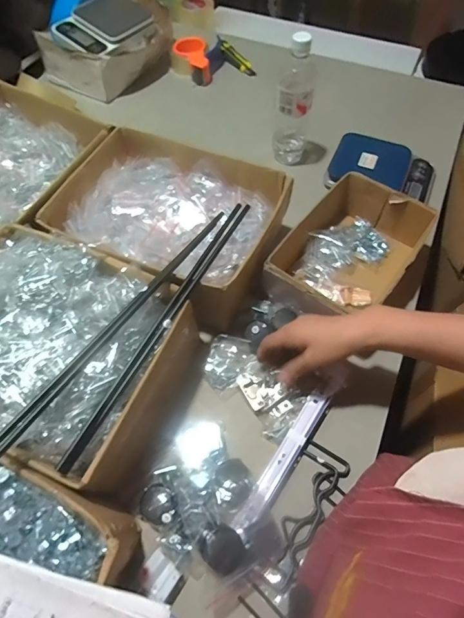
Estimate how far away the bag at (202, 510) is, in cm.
45.0
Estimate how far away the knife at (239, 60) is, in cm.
97.3
